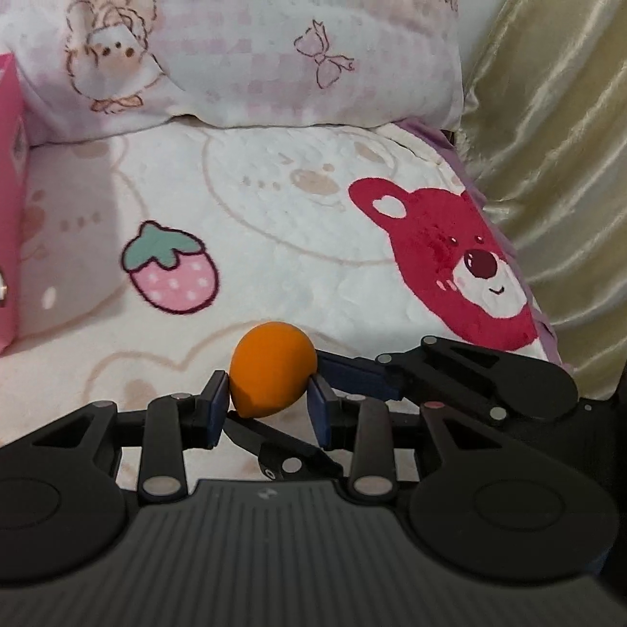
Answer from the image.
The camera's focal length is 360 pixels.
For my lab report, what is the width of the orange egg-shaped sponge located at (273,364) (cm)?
3.9 centimetres
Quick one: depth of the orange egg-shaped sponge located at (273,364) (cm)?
15.2 centimetres
